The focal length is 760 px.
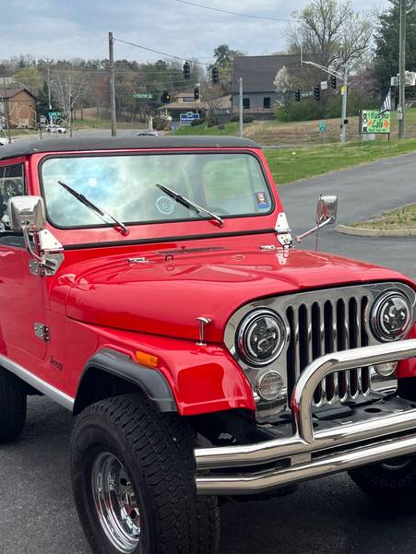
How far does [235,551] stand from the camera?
371 cm

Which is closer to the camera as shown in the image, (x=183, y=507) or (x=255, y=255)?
(x=183, y=507)

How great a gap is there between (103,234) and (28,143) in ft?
2.44

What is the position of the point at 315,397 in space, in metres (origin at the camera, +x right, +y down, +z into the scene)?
(0.48, 0.53, 3.34)

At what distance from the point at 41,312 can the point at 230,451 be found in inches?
69.7

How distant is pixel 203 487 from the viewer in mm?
2846

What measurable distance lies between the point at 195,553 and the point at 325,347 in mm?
1037

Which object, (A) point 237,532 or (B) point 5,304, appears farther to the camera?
(B) point 5,304

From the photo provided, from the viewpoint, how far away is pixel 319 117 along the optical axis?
76086 mm

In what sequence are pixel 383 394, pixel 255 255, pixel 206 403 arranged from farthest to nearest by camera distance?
1. pixel 255 255
2. pixel 383 394
3. pixel 206 403

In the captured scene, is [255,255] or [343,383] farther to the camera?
[255,255]

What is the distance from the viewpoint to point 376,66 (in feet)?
253

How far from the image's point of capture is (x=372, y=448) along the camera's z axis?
3077 mm

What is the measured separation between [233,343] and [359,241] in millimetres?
11436

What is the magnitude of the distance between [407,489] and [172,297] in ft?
5.65

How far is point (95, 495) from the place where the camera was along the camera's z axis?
3.51m

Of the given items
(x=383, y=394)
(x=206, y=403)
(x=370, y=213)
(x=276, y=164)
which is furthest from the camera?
(x=276, y=164)

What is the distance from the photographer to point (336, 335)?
333 centimetres

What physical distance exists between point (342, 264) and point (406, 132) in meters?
52.4

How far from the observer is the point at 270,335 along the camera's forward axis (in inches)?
124

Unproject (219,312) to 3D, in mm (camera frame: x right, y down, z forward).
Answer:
(45, 144, 3108)

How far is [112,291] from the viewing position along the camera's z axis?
362cm

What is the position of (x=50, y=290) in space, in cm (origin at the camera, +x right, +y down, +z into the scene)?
(-85, 8, 409)
